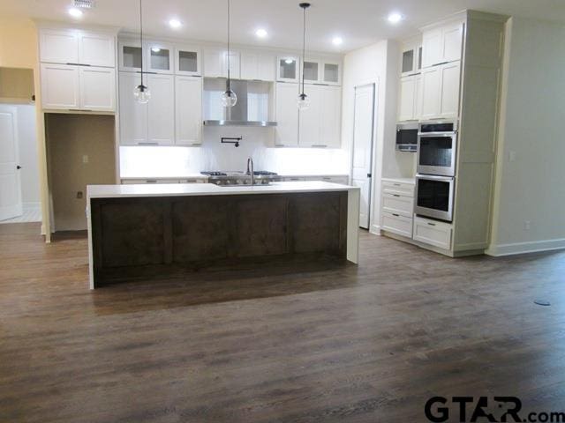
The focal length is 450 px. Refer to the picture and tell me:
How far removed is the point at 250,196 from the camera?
4992 mm

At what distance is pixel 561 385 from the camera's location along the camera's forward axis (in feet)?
8.74

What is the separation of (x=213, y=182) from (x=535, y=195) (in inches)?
178

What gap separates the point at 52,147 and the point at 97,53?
1.62 meters

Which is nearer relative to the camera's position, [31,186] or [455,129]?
[455,129]

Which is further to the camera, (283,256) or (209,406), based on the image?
(283,256)

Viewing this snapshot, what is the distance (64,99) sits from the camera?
6246 mm

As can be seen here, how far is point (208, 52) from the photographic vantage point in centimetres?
709

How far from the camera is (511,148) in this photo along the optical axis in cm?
576

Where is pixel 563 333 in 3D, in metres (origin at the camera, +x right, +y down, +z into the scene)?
(2.14, 0.93, 3.42)

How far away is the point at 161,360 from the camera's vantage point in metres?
2.91

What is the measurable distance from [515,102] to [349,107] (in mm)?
2778

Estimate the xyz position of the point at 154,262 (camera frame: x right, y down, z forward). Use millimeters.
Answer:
(-1336, 531, 4703)

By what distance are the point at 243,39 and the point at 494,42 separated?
3542 mm

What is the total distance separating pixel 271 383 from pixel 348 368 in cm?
52

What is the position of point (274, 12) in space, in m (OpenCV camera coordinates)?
(-0.10, -2.44, 5.51)

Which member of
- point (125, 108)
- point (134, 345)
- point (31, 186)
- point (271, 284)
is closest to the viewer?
point (134, 345)

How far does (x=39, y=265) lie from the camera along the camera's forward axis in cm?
508

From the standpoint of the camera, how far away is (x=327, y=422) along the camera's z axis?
2.28 m

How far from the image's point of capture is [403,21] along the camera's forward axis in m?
5.78

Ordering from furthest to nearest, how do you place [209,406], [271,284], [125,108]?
[125,108] > [271,284] > [209,406]

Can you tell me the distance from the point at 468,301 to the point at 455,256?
68.2 inches

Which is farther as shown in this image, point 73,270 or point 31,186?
point 31,186
